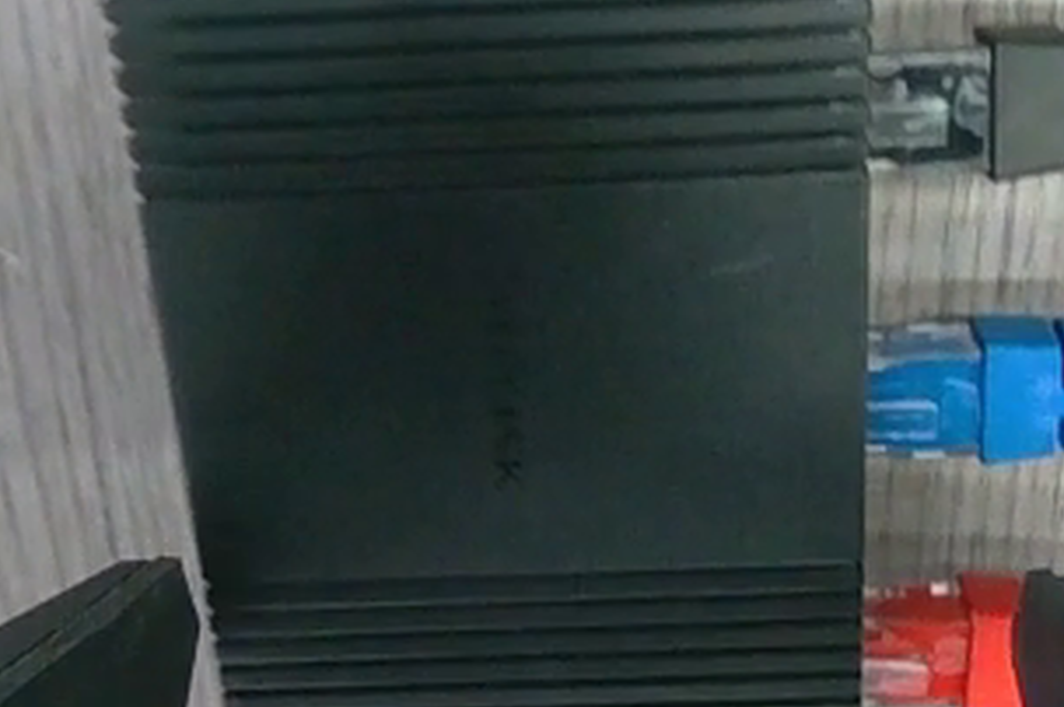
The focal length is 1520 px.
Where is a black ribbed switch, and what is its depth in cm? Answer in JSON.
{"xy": [509, 260], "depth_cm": 13.5}
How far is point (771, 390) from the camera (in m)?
0.14
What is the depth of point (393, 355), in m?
0.14
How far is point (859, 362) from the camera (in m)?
0.14
